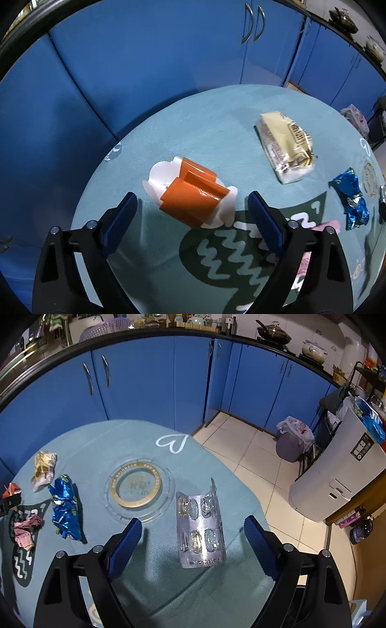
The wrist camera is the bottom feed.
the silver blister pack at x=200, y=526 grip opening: 4.3 cm
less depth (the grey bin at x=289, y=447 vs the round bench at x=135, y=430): the round bench
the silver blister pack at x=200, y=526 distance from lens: 13.2 cm
